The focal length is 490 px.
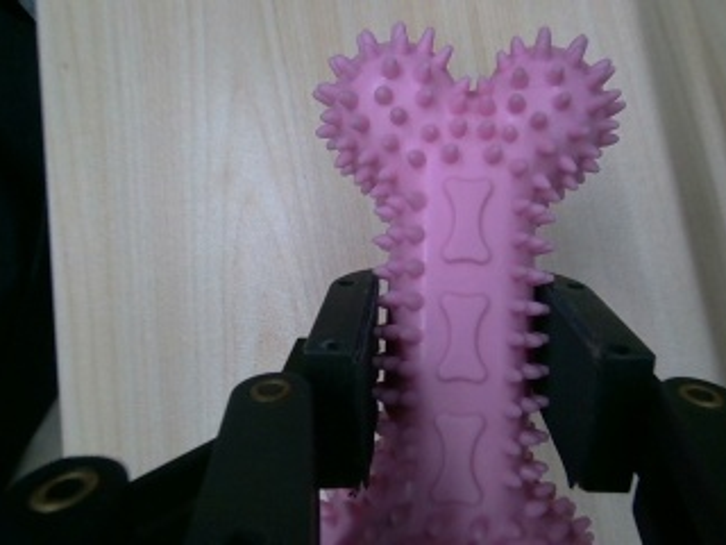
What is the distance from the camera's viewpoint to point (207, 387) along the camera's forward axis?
0.510ft

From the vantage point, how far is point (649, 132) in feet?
0.474

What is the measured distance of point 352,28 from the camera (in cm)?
16.4

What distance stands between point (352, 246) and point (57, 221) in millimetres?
98

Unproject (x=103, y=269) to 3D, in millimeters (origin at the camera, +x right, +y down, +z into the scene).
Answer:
(-83, -1, 165)

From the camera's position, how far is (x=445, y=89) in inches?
2.99

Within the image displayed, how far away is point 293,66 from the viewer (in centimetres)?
16.5

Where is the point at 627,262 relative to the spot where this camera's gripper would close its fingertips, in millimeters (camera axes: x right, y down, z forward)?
(60, -9, 30)

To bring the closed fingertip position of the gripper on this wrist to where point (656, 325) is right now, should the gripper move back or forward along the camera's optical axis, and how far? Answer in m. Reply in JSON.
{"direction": "forward", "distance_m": 0.026}

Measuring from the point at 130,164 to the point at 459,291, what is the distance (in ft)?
0.451

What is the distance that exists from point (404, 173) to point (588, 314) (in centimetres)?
3.7

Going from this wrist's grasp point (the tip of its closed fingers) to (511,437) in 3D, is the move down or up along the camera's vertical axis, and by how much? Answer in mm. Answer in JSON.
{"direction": "down", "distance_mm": 18}

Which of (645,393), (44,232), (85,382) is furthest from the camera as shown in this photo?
(44,232)

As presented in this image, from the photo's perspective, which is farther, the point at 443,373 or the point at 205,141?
the point at 205,141

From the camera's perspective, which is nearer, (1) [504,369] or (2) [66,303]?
(1) [504,369]

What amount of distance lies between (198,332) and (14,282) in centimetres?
13.1

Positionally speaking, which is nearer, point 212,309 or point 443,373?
point 443,373

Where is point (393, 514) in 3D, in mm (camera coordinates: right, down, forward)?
(5, 36, 73)

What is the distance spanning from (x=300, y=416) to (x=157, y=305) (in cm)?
11.3

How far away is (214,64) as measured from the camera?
0.555 ft

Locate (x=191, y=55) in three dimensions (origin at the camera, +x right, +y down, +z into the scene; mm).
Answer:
(-57, -73, 171)

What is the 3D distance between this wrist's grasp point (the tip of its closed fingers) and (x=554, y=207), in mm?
59

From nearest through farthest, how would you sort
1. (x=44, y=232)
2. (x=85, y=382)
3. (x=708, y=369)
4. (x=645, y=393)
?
(x=645, y=393) → (x=708, y=369) → (x=85, y=382) → (x=44, y=232)

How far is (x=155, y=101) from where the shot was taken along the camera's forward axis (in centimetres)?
17.1

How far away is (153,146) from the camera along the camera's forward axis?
168 millimetres

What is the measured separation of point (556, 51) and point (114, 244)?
0.145 metres

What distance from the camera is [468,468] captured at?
70 mm
